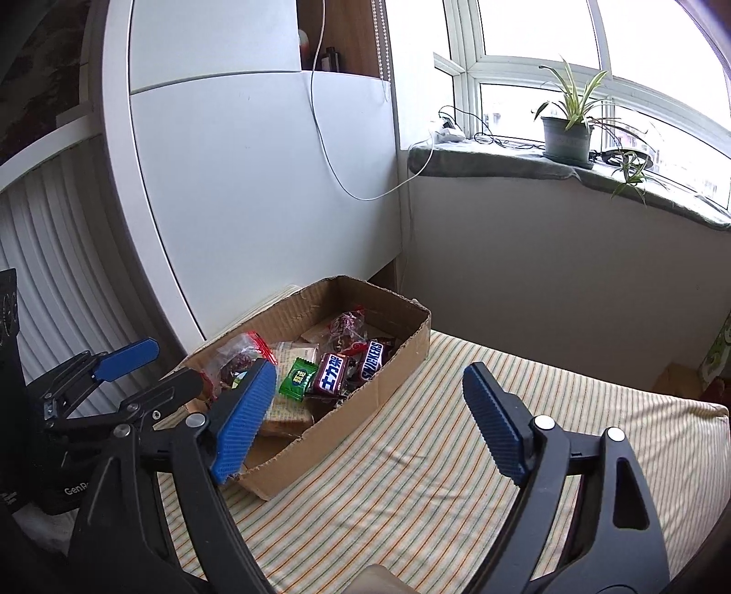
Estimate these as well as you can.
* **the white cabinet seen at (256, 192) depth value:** 0.415 meters
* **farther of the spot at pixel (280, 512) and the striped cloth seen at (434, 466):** the striped cloth seen at (434, 466)
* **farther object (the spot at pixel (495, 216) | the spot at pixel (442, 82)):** the spot at pixel (442, 82)
